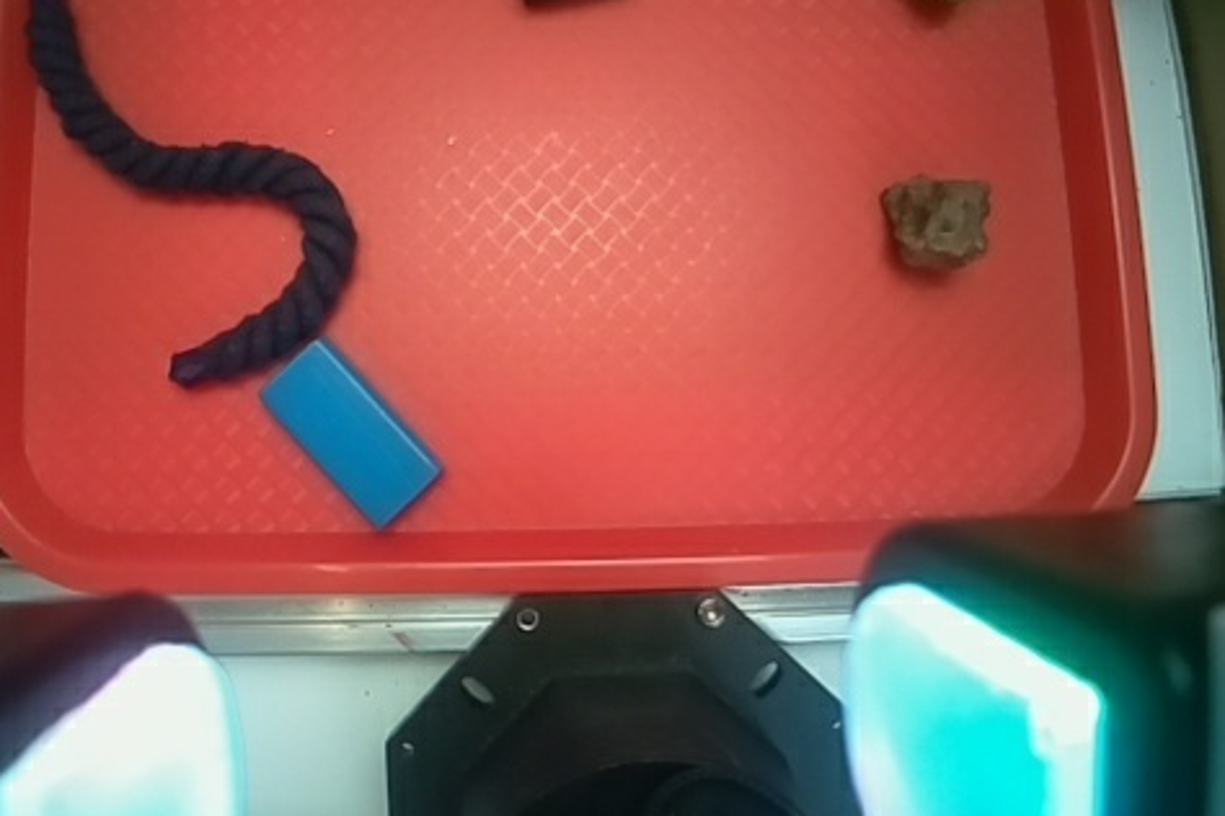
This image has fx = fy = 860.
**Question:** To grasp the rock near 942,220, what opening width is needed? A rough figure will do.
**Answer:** ~0.03 m

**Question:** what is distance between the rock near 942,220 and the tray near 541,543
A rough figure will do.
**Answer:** ~0.17 m

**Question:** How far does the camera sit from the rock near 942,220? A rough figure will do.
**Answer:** ~0.28 m

